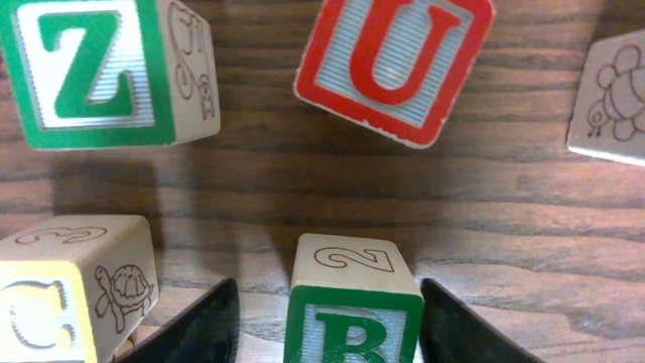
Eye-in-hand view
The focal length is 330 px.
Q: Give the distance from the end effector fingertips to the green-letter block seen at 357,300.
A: 0.026 m
